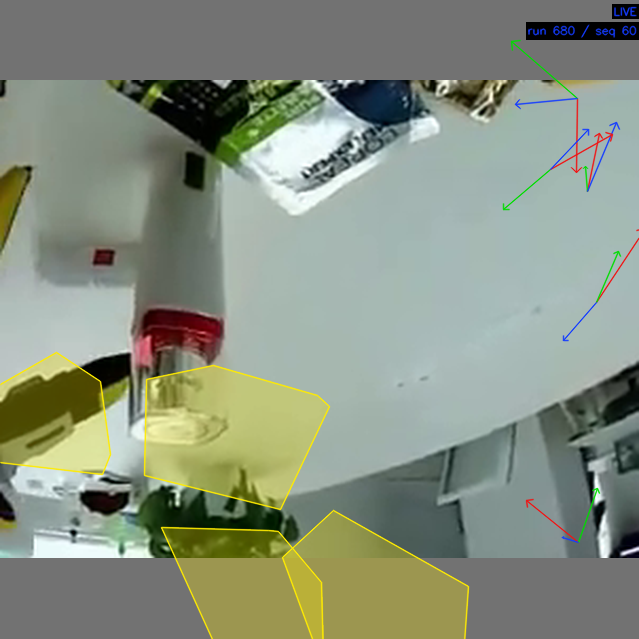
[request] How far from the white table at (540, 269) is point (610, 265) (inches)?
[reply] about 4.3 inches
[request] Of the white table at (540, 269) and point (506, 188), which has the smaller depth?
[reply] point (506, 188)
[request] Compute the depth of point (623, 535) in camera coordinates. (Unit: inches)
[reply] about 154.1 inches
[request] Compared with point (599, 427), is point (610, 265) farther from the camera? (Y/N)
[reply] N
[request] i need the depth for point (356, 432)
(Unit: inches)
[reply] about 34.0 inches
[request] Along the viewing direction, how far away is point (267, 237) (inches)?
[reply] about 12.9 inches
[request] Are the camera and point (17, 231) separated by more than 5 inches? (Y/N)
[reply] Y
